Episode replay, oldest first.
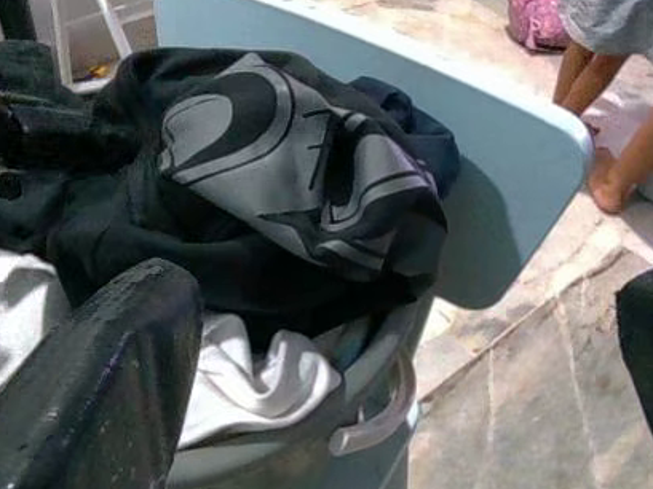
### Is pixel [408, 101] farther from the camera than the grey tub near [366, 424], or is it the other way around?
pixel [408, 101]

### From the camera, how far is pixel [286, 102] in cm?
29.7

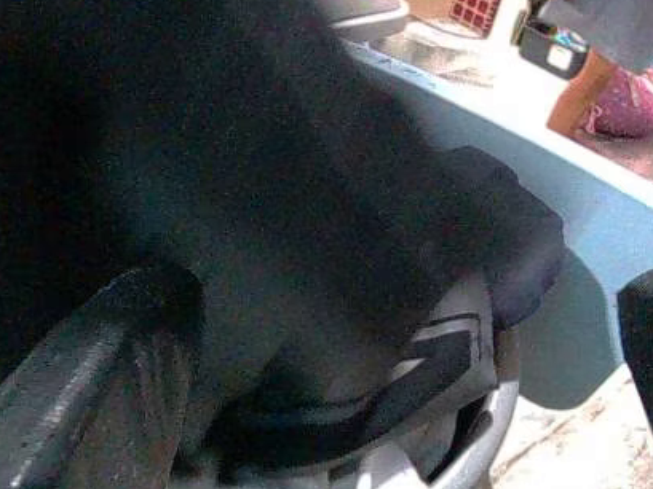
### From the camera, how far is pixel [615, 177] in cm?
40.3

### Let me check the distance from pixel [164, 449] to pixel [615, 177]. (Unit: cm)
38.4

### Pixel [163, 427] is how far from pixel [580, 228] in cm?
38.5

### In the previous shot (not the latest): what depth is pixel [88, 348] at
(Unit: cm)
7.0

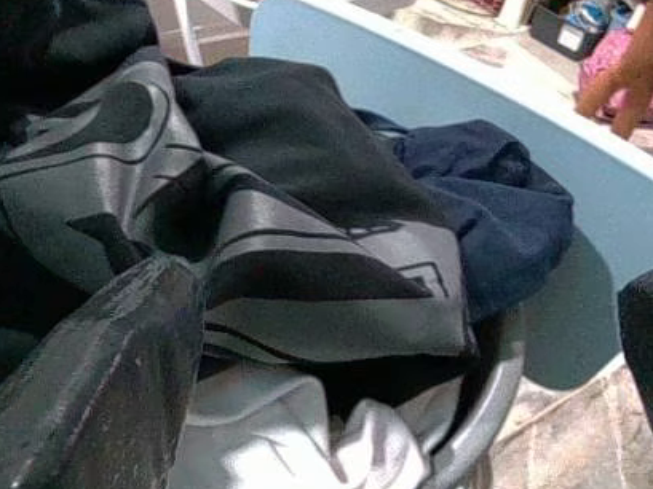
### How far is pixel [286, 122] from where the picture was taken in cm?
31.1

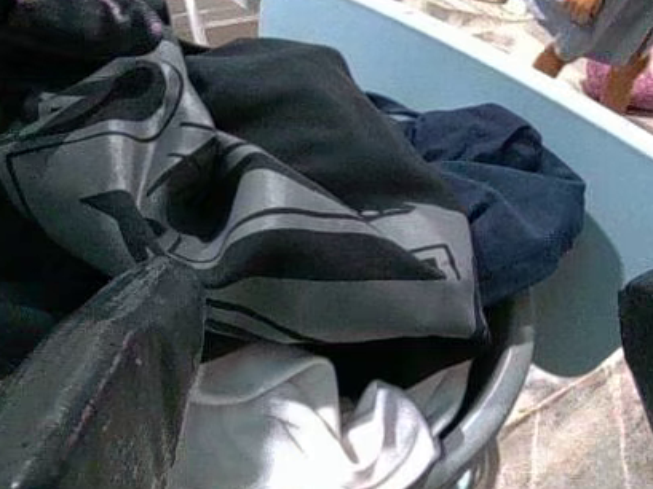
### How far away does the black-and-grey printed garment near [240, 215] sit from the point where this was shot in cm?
23.1

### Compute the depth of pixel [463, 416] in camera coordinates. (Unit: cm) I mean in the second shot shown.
33.3

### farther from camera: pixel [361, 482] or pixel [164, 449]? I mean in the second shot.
pixel [361, 482]

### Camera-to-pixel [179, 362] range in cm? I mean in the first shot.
9.2

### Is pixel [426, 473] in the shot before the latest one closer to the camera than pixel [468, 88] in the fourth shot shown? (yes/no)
Yes

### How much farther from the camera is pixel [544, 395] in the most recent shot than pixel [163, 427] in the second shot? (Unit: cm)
94.4

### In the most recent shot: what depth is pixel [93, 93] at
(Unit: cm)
25.6

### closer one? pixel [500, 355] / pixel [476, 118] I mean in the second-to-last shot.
pixel [500, 355]

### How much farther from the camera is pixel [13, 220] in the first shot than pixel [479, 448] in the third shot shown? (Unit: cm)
8.3

